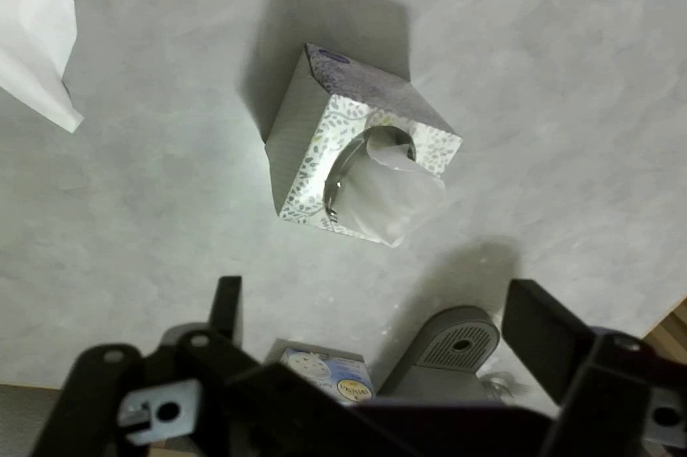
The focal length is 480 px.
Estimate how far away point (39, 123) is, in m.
0.473
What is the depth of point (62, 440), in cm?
8.3
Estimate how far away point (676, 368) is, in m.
0.114
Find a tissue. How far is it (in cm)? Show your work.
Position in the image: (390, 197)
Edges: (345, 147), (408, 226)
Apparent size = sqrt((408 - 345)^2 + (226 - 147)^2) = 101 px
True size: about 7.8 cm
Depth = focal length * true size / apparent size = 480 * 7.8 / 101 = 37.1 cm
